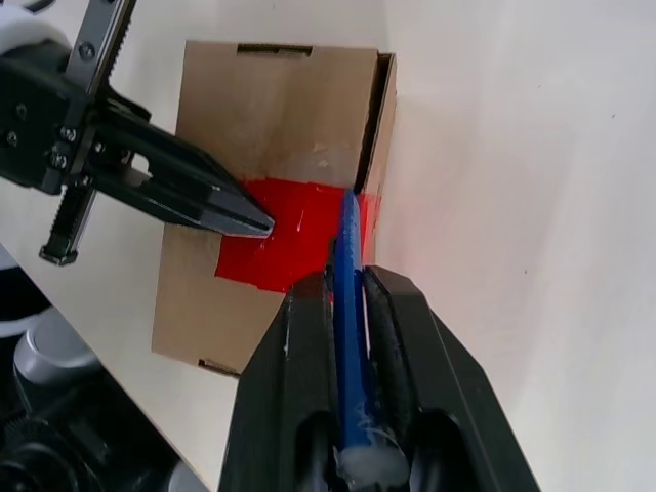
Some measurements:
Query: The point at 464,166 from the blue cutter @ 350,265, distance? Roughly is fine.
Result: It comes to 148 mm.
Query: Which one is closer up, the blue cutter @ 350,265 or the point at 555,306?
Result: The blue cutter @ 350,265 is closest.
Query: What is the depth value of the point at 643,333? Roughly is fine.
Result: 196 mm, roughly.
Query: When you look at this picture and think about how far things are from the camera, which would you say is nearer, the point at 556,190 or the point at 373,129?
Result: The point at 373,129 is closest.
